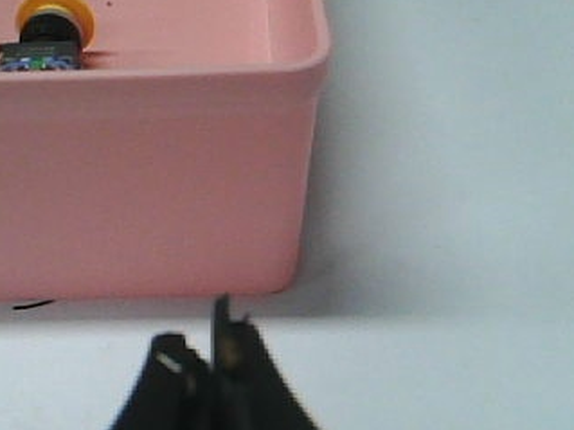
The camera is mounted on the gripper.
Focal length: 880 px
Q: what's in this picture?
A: a pink plastic bin on a pale surface, with a small black part with a yellow-orange ring partly visible inside it and the dark tips of a gripper at the bottom.
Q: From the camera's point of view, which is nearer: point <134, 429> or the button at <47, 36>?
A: point <134, 429>
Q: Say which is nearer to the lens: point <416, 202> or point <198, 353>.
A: point <198, 353>
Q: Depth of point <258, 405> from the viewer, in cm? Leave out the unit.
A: 9.2
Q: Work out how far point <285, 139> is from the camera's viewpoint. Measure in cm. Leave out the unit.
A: 26.5
